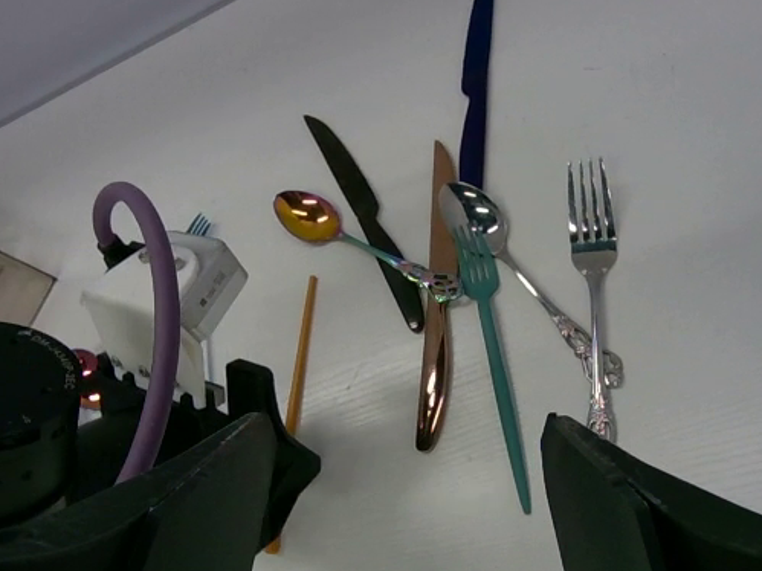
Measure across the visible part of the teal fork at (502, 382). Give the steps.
Real size ≈ 17.2 cm
Edge pixels: (469, 228), (530, 512)
Size in pixels = √((530 − 469)² + (512 − 228)²) = 290 px
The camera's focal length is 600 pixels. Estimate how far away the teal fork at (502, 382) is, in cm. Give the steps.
Depth = focal length × real size / size in pixels = 600 × 17.2 / 290 = 35.6 cm
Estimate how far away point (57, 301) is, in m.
0.52
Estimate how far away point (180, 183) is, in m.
0.51
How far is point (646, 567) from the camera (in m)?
0.08
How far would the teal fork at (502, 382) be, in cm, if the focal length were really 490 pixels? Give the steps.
Depth = focal length × real size / size in pixels = 490 × 17.2 / 290 = 29.1 cm
